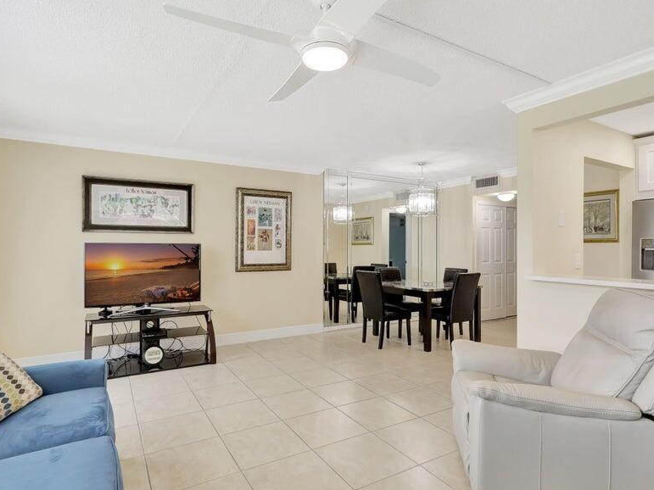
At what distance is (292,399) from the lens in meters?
3.05

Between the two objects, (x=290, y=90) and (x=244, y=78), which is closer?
(x=290, y=90)

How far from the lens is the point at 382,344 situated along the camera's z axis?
478 cm

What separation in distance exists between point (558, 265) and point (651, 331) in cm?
148

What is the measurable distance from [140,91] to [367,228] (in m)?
3.94

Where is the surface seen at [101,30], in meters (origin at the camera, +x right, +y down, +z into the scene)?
(-1.18, -1.12, 2.01)

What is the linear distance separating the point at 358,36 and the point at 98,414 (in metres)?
2.31

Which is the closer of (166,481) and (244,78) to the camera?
(166,481)

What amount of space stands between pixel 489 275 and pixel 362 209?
239 cm

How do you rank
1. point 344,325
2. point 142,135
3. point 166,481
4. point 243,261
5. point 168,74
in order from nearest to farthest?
point 166,481, point 168,74, point 142,135, point 243,261, point 344,325

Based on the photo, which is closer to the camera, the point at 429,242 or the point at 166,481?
the point at 166,481

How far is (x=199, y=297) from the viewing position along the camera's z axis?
13.8 ft

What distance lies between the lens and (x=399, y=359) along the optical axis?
416 centimetres

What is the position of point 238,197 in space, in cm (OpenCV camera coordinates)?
(-110, -60, 478)

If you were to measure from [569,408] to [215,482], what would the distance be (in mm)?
1719

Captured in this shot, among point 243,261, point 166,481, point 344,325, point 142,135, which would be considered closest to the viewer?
point 166,481

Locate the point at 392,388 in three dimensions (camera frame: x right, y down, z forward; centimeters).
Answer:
(56, 123, 329)

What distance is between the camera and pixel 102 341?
12.4 ft

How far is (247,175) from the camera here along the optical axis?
488 centimetres

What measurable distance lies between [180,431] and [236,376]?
42.3 inches

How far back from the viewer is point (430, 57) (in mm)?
2294

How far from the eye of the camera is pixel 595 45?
2180 millimetres

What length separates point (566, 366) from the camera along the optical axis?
6.81 feet
